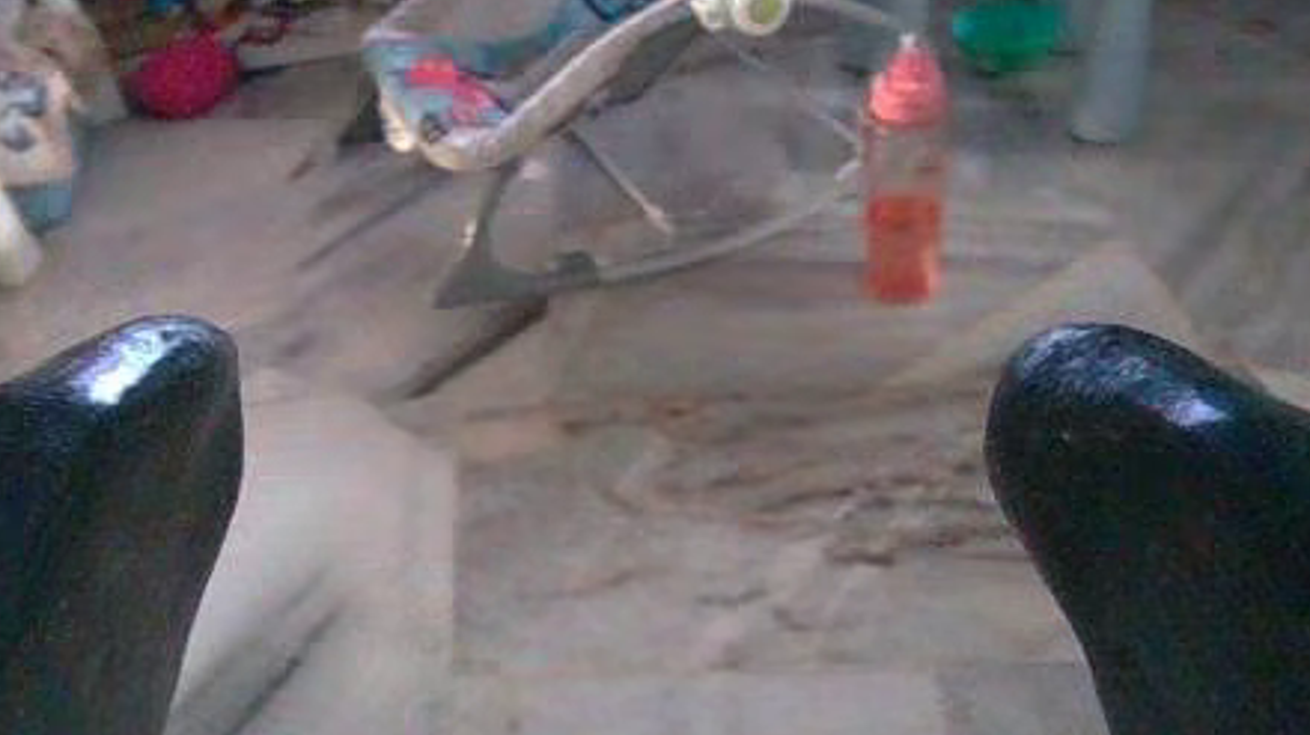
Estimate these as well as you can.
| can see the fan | N. |
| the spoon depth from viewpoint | Not in view. |
| bottle pixel | column 903, row 171 |
